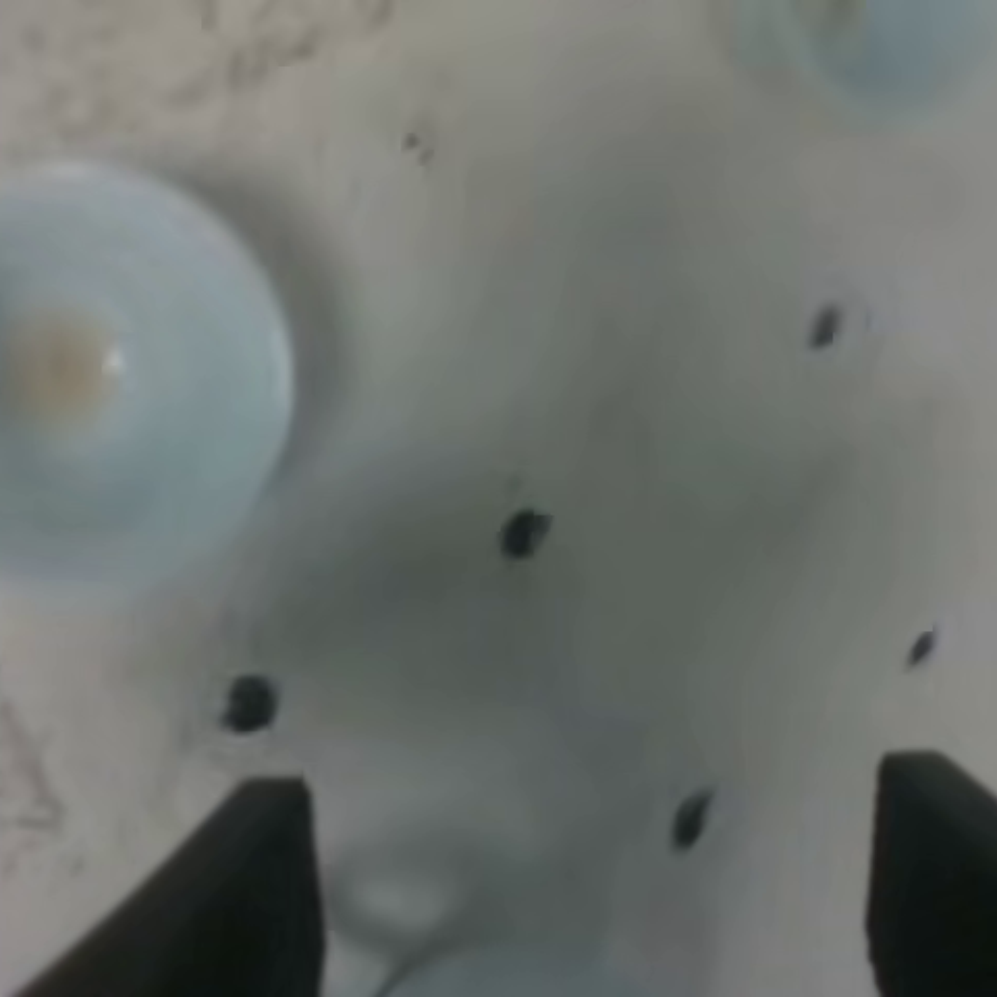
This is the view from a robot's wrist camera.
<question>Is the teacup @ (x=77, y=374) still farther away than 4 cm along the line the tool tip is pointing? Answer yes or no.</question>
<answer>Yes.</answer>
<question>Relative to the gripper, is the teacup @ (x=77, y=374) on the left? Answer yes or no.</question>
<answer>Yes.</answer>
